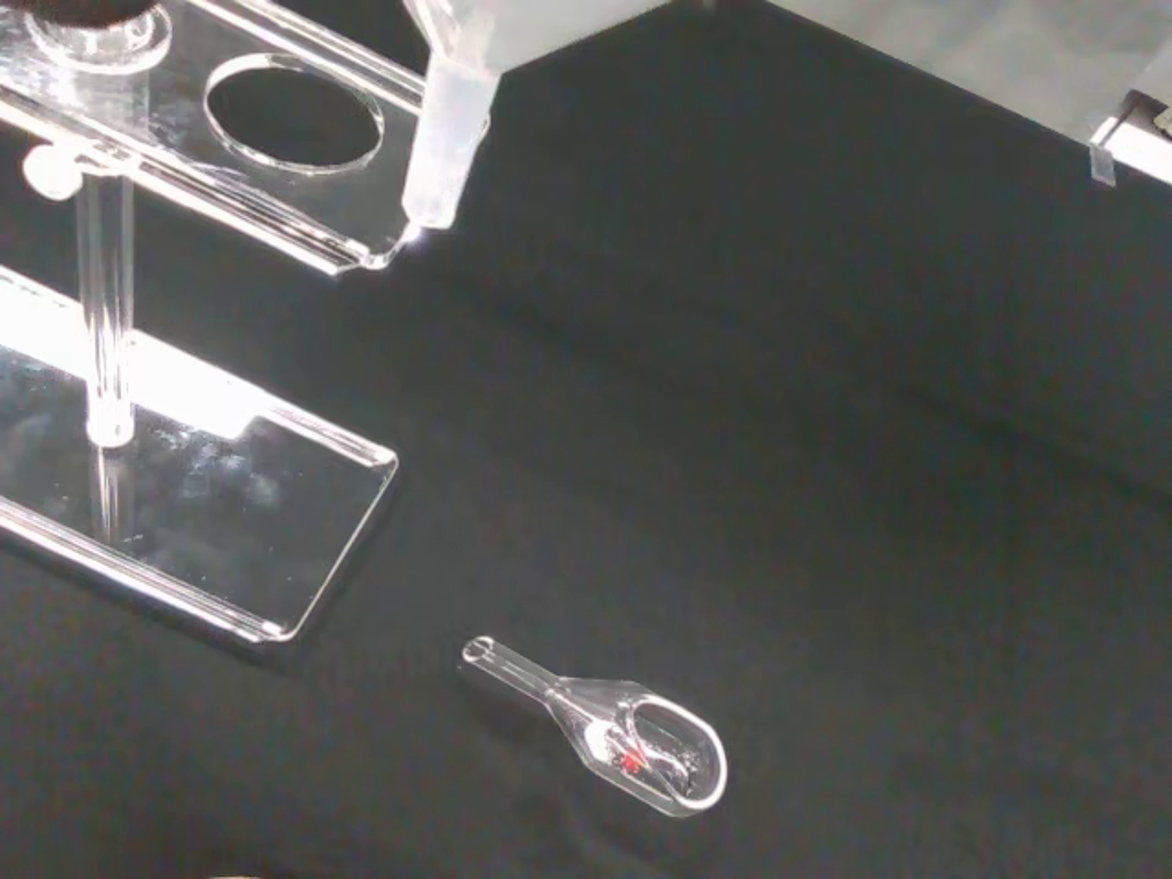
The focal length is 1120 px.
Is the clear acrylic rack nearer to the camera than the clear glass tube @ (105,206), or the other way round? The clear glass tube is nearer.
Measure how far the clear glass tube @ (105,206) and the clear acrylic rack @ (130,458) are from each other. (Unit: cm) It comes to 12.5 cm.
